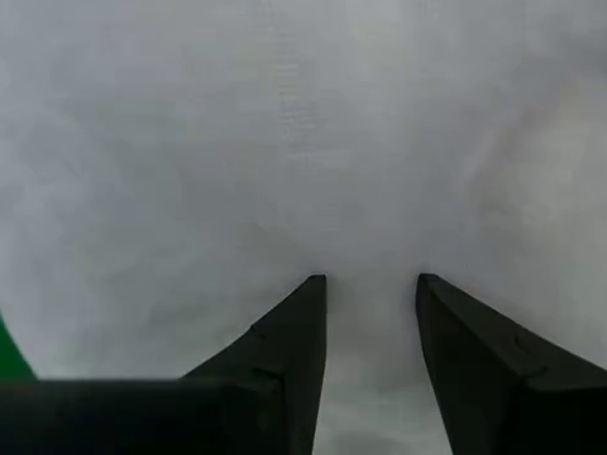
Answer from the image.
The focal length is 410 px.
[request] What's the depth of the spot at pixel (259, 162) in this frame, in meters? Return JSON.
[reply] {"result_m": 0.101}
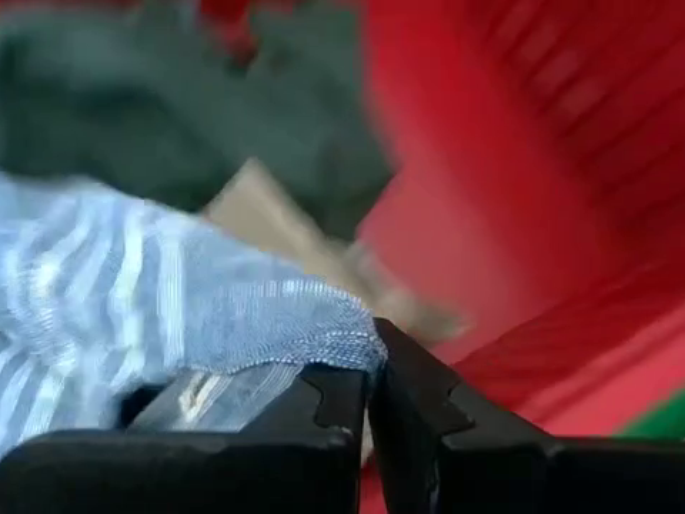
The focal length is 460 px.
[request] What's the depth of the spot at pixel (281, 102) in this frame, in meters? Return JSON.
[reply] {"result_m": 0.322}
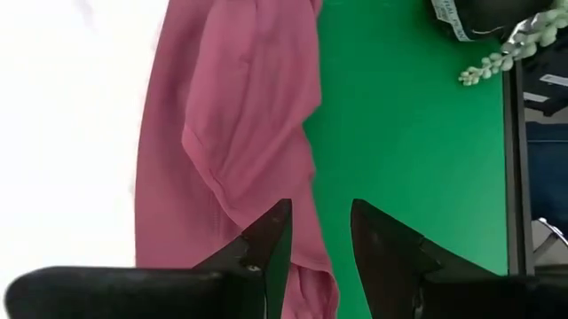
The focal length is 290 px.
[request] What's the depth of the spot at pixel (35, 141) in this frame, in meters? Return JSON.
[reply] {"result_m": 0.218}
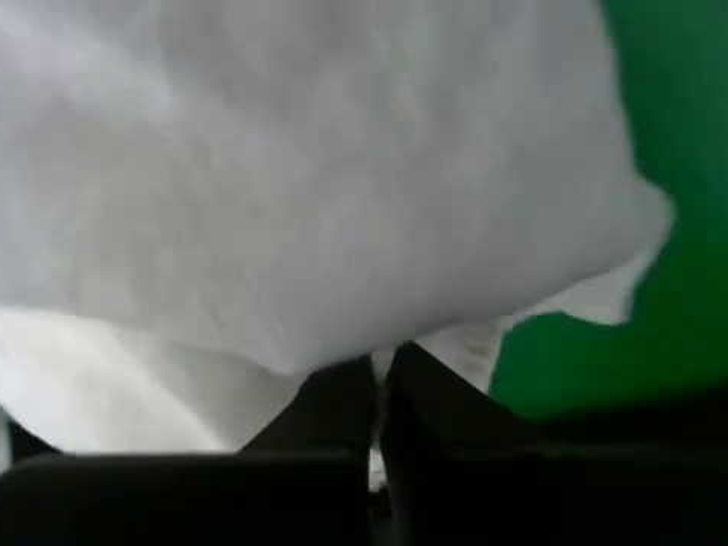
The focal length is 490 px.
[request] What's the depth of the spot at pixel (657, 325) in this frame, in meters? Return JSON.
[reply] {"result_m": 0.162}
